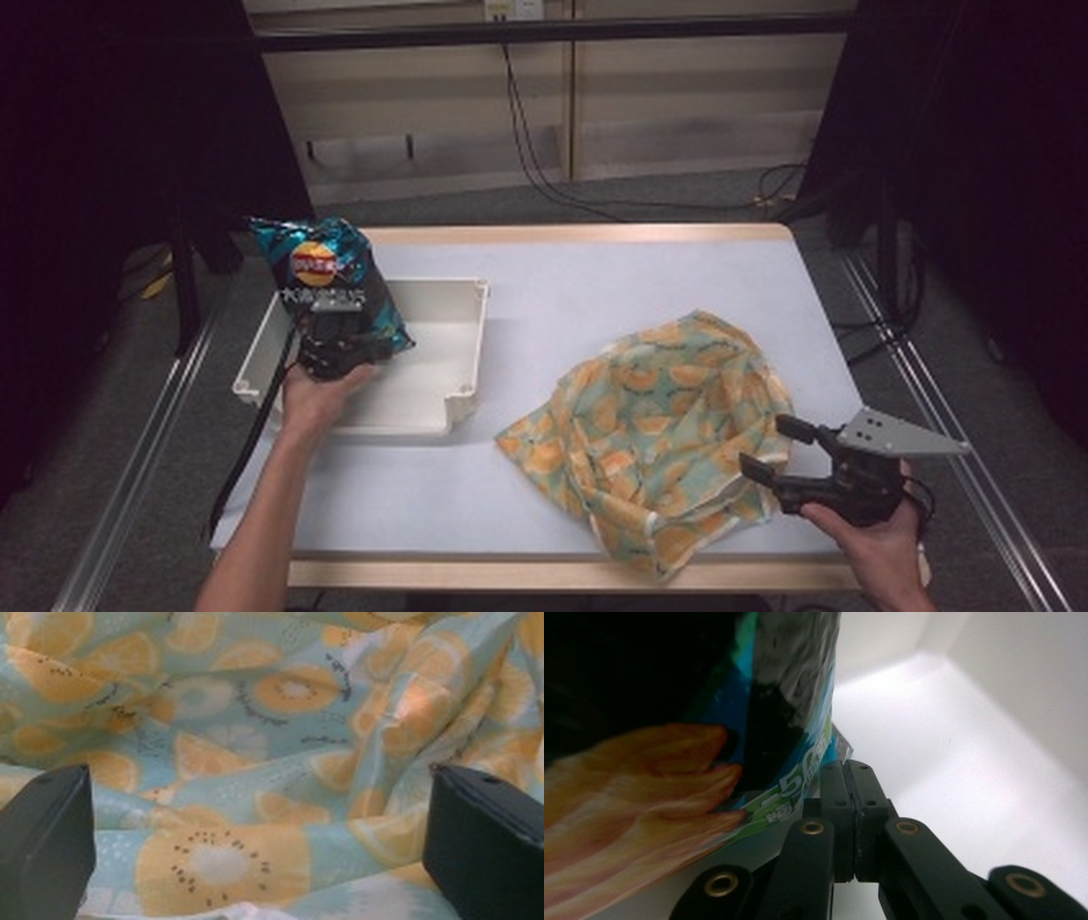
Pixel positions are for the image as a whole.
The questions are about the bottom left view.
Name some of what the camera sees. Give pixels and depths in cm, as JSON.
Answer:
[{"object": "fabric bag", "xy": [246, 719], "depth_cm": 25.5}]

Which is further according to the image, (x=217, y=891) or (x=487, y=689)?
(x=487, y=689)

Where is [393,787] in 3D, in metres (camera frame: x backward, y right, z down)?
(-0.176, 0.041, 0.007)

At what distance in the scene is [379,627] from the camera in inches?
8.66

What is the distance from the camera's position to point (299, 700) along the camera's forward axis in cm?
25.4

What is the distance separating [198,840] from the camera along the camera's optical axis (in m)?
0.139

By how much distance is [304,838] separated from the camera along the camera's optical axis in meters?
0.136

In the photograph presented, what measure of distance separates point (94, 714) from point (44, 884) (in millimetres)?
180

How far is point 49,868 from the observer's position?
0.073 m

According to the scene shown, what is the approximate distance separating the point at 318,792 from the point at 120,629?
0.123 m

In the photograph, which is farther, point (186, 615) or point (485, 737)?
point (186, 615)

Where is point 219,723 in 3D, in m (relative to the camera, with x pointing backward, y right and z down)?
(-0.255, -0.028, -0.022)

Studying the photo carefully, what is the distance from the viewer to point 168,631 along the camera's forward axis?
9.61 inches

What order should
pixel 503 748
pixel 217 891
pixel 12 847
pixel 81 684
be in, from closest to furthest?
1. pixel 12 847
2. pixel 217 891
3. pixel 503 748
4. pixel 81 684

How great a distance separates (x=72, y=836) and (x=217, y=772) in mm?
151

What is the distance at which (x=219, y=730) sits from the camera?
0.828 ft

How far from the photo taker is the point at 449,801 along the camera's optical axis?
9.1cm
